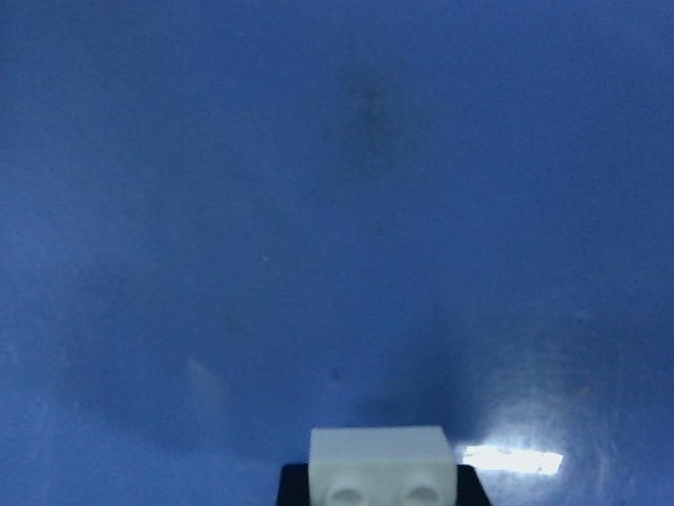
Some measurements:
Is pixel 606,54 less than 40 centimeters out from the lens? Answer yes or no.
Yes

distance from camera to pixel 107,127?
That's 15.7 centimeters.

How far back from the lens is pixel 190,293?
Somewhere near 16.1 centimeters.

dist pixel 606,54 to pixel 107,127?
Somewhere around 12.7 centimeters.

